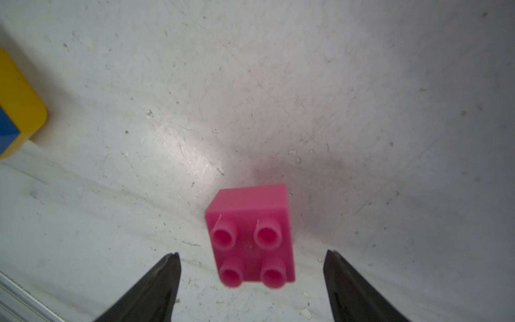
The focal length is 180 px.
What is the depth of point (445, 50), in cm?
7.4
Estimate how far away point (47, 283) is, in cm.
15.9
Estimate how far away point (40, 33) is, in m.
0.098
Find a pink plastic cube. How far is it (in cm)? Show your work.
Pixel: (247, 213)
Endpoints: (211, 242), (290, 235)
Size in pixels = √((290 - 211)² + (242 - 235)²) = 79 px
True size ≈ 3.0 cm
Distance = focal length · true size / size in pixels = 180 · 3.0 / 79 = 6.8 cm
